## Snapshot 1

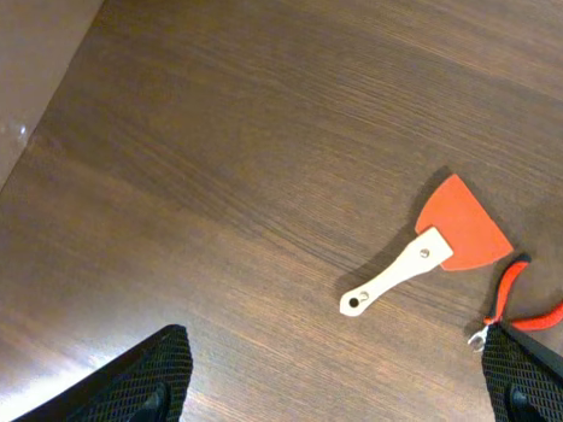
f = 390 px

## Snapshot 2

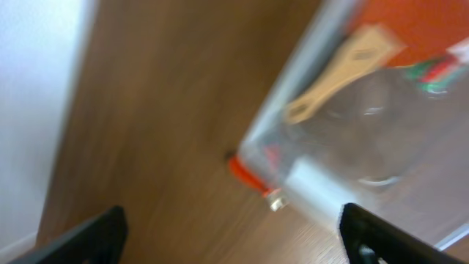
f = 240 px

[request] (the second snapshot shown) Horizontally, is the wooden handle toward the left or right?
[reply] right
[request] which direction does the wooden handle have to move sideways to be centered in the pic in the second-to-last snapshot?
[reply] left
